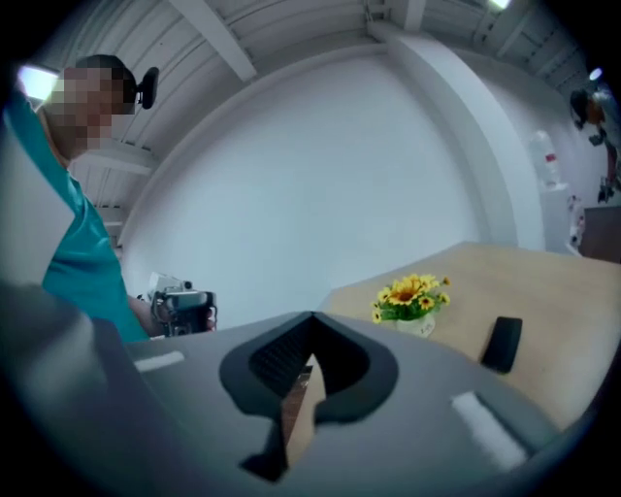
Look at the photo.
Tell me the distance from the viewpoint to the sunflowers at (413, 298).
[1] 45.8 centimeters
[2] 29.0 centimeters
2
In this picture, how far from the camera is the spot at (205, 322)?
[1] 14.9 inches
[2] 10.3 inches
2
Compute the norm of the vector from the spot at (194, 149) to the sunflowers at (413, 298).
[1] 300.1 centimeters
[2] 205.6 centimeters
2
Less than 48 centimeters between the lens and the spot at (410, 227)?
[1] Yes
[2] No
2
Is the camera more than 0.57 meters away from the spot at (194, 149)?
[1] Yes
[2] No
1
